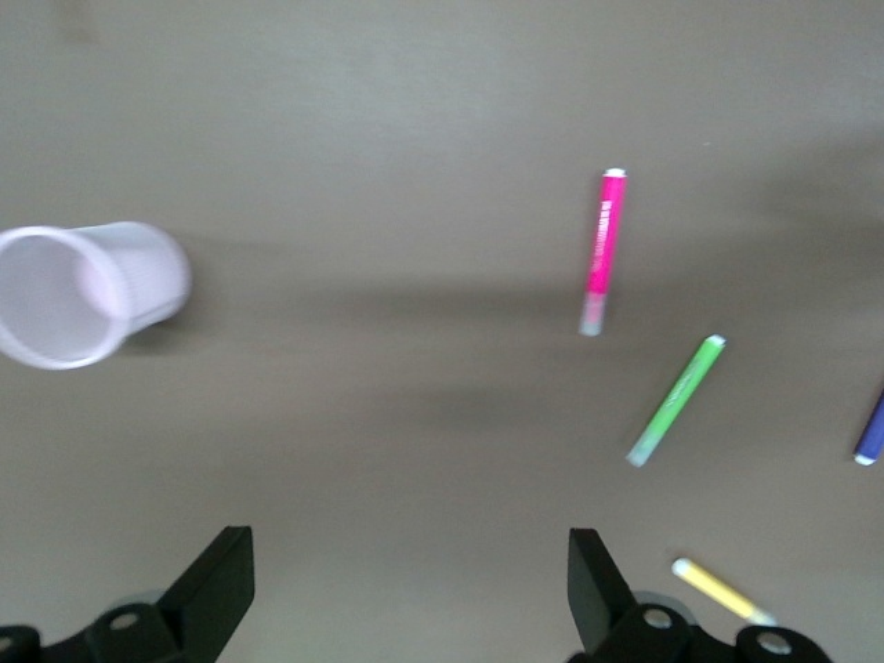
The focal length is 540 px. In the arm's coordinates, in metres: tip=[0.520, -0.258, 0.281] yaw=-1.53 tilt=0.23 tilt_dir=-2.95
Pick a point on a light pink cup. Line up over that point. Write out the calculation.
Light pink cup: pixel (76, 294)
Going straight down, the gripper lands at: (420, 305)
Offset right in the image ≈ -0.263 m
Offset up in the image ≈ 0.020 m
Image right, in the arm's axes = (cos(yaw), sin(yaw)) = (cos(-1.53), sin(-1.53)) = (0.041, -0.999)
Image up, in the arm's axes = (-sin(yaw), cos(yaw)) = (0.999, 0.041)
Move = offset right · image right + offset up · image up = -0.263 · (0.041, -0.999) + 0.020 · (0.999, 0.041) = (0.009, 0.264) m
New position = tip + move = (0.520, -0.258) + (0.009, 0.264) = (0.529, 0.006) m
Distance to move = √(0.009² + 0.264²) = 0.264 m
Lined up to begin with (within 0.02 m)? 0.264 ≥ 0.02, so no
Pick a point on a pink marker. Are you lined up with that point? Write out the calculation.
Pink marker: pixel (605, 250)
Going straight down, the gripper lands at: (420, 305)
Offset right in the image ≈ 0.146 m
Offset up in the image ≈ 0.043 m
Image right, in the arm's axes = (cos(yaw), sin(yaw)) = (cos(-1.53), sin(-1.53)) = (0.041, -0.999)
Image up, in the arm's axes = (-sin(yaw), cos(yaw)) = (0.999, 0.041)
Move = offset right · image right + offset up · image up = 0.146 · (0.041, -0.999) + 0.043 · (0.999, 0.041) = (0.049, -0.144) m
New position = tip + move = (0.520, -0.258) + (0.049, -0.144) = (0.569, -0.402) m
Distance to move = √(0.049² + (-0.144)²) = 0.152 m
Lined up (within 0.02 m)? 0.152 ≥ 0.02, so no
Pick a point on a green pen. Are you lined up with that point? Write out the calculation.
Green pen: pixel (676, 401)
Going straight down, the gripper lands at: (420, 305)
Offset right in the image ≈ 0.214 m
Offset up in the image ≈ -0.085 m
Image right, in the arm's axes = (cos(yaw), sin(yaw)) = (cos(-1.53), sin(-1.53)) = (0.041, -0.999)
Image up, in the arm's axes = (-sin(yaw), cos(yaw)) = (0.999, 0.041)
Move = offset right · image right + offset up · image up = 0.214 · (0.041, -0.999) + (-0.085) · (0.999, 0.041) = (-0.076, -0.217) m
New position = tip + move = (0.520, -0.258) + (-0.076, -0.217) = (0.444, -0.475) m
Distance to move = √((-0.076)² + (-0.217)²) = 0.230 m
Lined up (within 0.02 m)? 0.230 ≥ 0.02, so no
